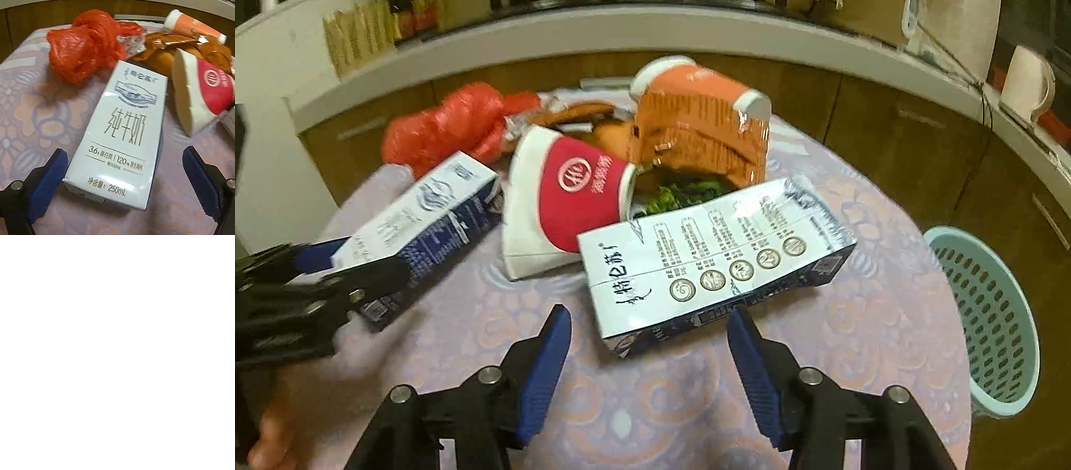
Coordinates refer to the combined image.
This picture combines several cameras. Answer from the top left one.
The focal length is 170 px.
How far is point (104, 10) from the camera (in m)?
0.312
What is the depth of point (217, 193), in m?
0.065
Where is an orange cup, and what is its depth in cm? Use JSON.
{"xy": [192, 26], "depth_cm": 27.3}
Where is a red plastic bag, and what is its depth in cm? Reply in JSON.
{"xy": [82, 52], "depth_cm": 14.0}
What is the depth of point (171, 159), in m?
0.151
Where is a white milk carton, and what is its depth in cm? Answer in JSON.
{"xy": [123, 127], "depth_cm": 11.9}
